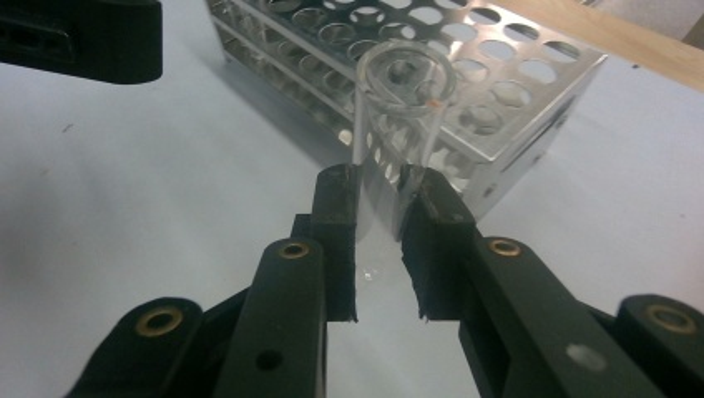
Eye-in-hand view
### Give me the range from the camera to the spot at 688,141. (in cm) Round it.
24 cm

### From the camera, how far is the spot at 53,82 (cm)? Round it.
29 cm

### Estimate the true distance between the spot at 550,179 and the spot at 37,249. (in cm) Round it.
31 cm

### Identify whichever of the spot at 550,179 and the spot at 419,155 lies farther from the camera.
the spot at 550,179

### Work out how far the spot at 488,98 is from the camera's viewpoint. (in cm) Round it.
16 cm

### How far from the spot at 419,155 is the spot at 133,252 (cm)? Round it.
19 cm

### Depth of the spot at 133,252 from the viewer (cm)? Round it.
20 cm

